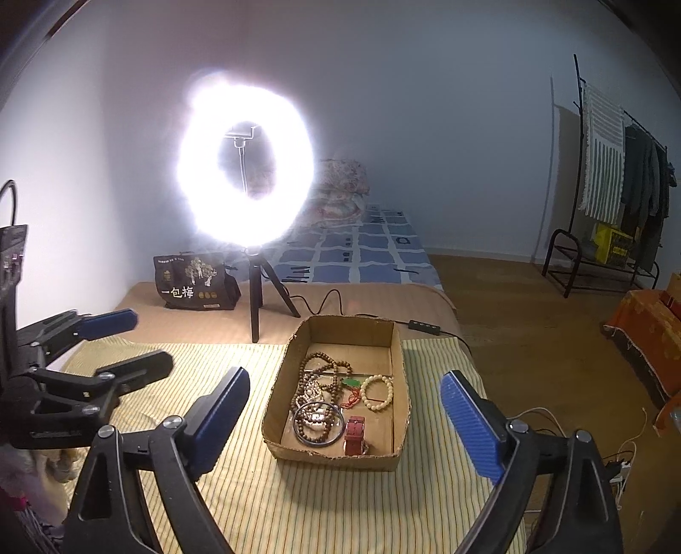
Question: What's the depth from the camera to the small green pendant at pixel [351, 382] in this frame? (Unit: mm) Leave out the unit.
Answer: 406

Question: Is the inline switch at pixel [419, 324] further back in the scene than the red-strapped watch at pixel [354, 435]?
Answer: yes

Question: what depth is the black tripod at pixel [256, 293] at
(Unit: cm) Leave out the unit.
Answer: 51

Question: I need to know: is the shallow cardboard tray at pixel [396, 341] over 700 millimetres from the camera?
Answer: no

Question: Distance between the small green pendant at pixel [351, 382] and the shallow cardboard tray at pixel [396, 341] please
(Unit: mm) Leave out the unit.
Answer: 102

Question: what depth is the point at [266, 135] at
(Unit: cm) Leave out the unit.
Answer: 34

